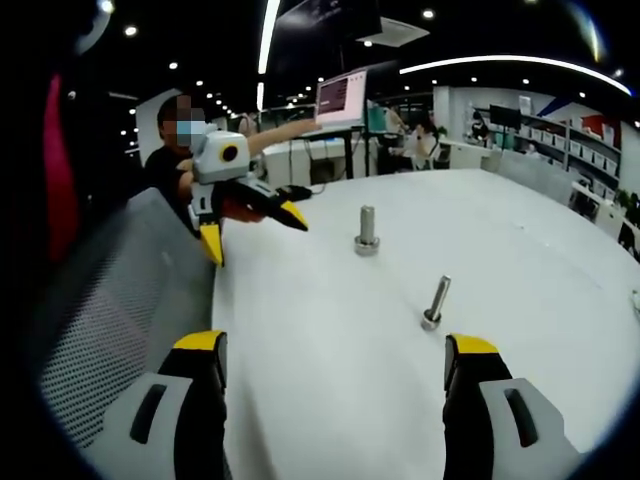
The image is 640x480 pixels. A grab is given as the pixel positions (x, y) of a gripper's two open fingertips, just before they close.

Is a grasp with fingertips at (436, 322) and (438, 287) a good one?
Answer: Yes

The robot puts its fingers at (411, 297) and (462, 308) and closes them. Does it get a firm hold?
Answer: Yes

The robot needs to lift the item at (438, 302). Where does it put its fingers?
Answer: [[413, 304], [459, 302]]

